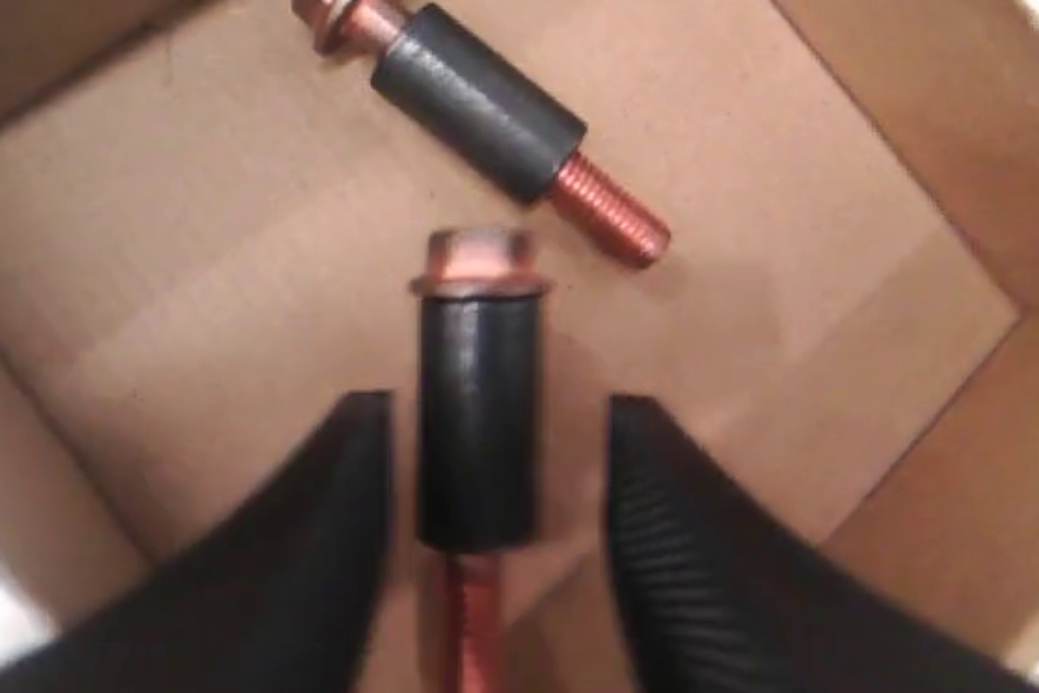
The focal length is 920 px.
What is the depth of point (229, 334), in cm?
13.9
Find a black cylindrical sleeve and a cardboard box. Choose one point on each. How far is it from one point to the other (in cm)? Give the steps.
Black cylindrical sleeve: pixel (438, 73), depth ~ 13.8 cm
Cardboard box: pixel (172, 217), depth ~ 14.0 cm
Offset in the image plane ~ 4.6 cm
Depth offset = 14.0 - 13.8 = 0.2 cm
Total distance = sqrt(offset in the image plane**2 + depth offset**2) = sqrt(4.6**2 + 0.2**2) = 4.6 cm
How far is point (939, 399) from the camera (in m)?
0.17
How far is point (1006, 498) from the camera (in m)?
0.14
